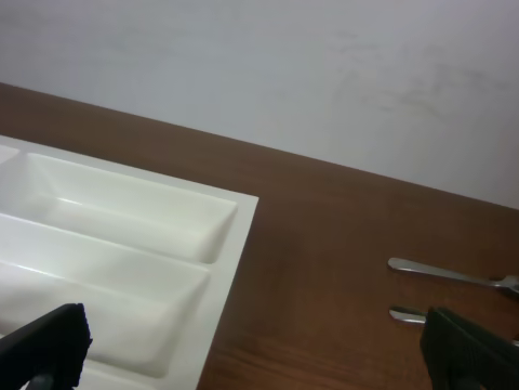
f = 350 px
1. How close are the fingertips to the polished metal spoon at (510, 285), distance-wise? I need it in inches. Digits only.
16.7
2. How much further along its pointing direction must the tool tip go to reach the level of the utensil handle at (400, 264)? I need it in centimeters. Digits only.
26.1
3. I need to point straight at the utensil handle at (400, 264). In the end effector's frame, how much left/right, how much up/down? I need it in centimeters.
right: 16.9 and down: 17.0
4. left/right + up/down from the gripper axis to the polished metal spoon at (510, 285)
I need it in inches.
right: 11.5 and down: 7.3
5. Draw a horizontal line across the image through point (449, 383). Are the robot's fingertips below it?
no
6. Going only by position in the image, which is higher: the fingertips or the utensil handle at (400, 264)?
the utensil handle at (400, 264)
